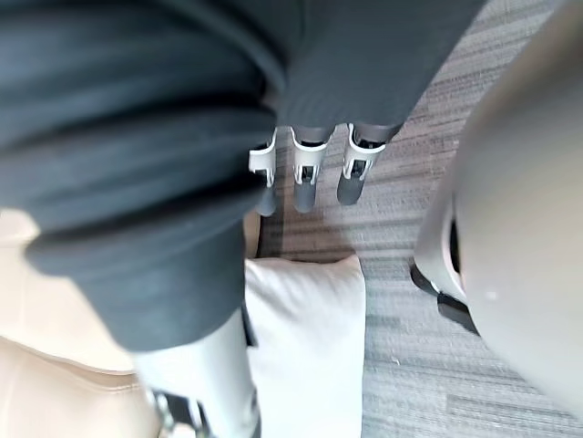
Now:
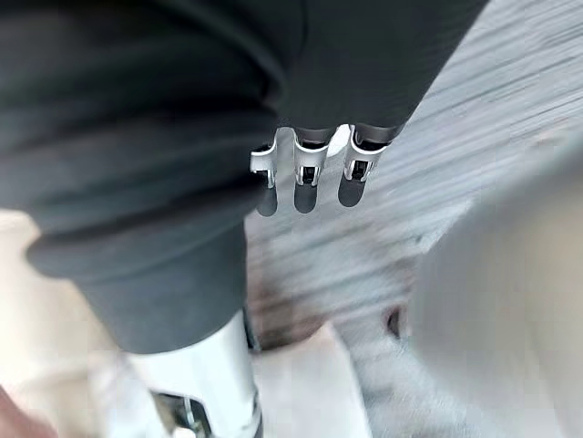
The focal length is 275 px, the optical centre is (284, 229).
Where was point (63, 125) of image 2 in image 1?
on the gripper
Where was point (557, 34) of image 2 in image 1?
out of view
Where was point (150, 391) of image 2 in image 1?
on the gripper
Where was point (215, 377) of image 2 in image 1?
on the gripper
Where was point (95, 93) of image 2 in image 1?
on the gripper
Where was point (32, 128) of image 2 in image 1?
on the gripper
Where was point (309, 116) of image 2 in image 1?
on the gripper
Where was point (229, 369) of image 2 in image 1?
on the gripper
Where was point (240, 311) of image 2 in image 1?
on the gripper
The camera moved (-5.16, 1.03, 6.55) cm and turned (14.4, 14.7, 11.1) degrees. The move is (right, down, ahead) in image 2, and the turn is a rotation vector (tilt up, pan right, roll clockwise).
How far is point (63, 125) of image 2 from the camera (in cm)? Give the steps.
Same point in image 1: it moves with the camera, so can't triangulate
Estimated depth ≈ 4.1 cm
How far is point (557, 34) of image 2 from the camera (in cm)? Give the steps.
Same point in image 1: out of view, so can't triangulate
Estimated depth ≈ 52.2 cm
